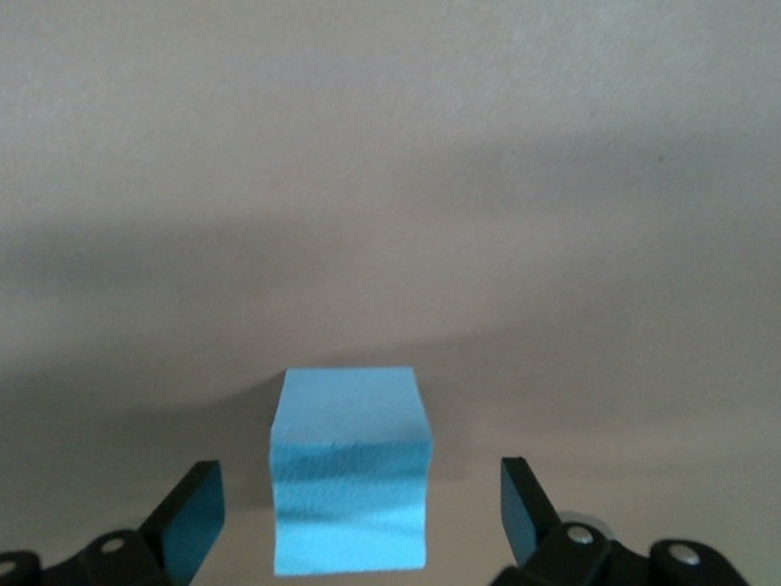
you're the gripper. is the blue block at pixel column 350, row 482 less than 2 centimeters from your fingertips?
Yes
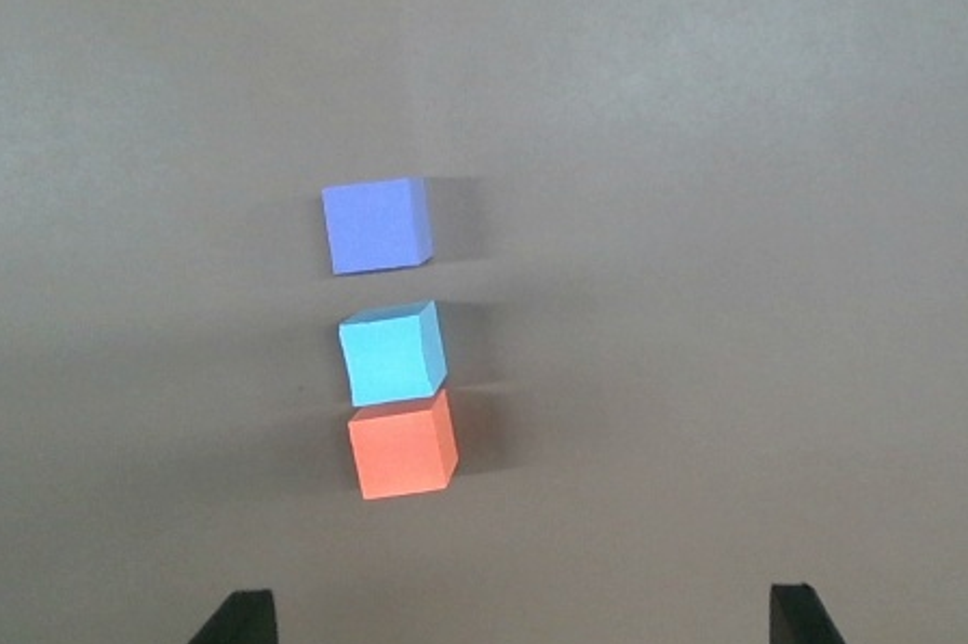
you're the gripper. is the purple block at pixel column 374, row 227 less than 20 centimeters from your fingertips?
No
